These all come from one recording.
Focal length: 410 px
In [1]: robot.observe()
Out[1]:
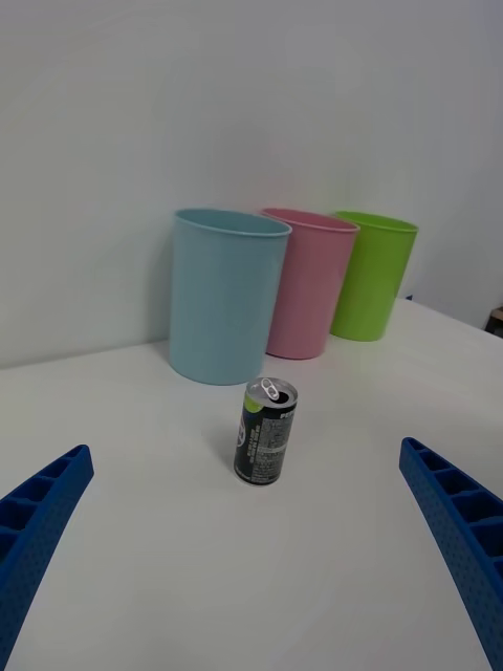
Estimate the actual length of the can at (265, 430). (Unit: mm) 113
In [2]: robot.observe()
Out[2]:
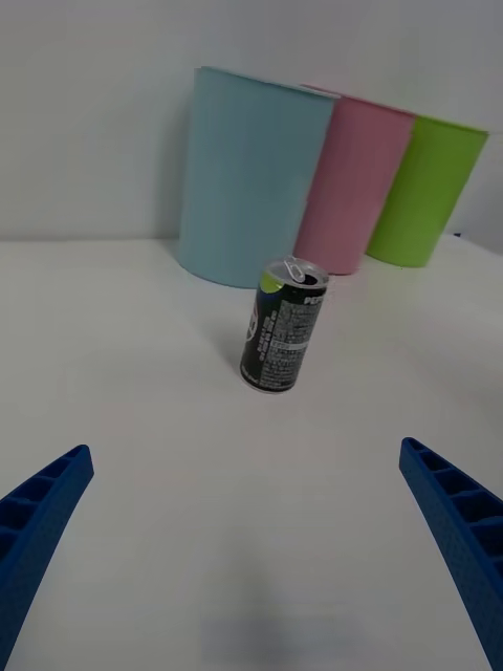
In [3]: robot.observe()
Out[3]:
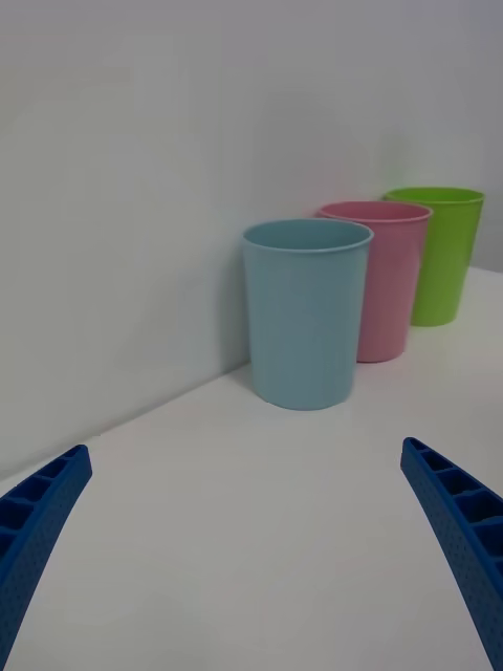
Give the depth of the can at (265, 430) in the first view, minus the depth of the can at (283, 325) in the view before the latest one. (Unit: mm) 86
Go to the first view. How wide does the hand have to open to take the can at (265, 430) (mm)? 52
